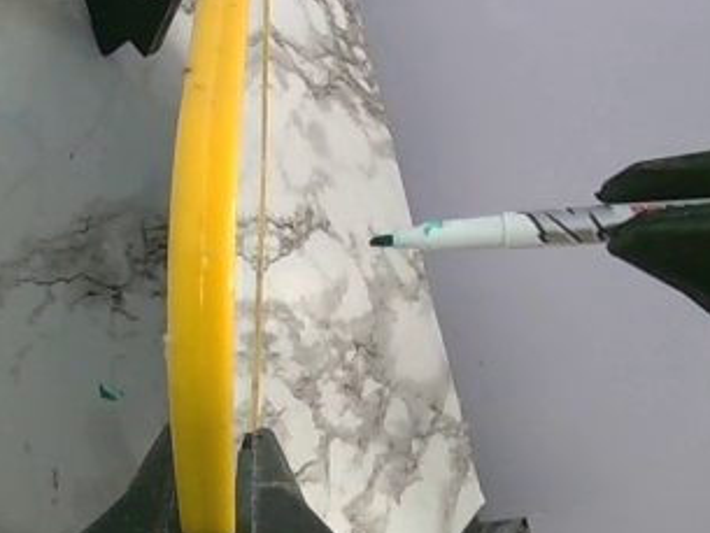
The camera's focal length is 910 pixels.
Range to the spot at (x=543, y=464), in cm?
About 67.4 centimetres.
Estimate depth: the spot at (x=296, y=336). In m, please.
Close to 0.422 metres.
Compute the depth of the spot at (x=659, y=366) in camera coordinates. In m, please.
Close to 0.641 metres.
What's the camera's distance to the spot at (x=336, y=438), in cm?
Estimated at 43.6 centimetres.
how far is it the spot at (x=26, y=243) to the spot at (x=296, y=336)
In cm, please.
My estimate is 17.7 centimetres.
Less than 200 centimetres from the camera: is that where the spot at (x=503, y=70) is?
yes
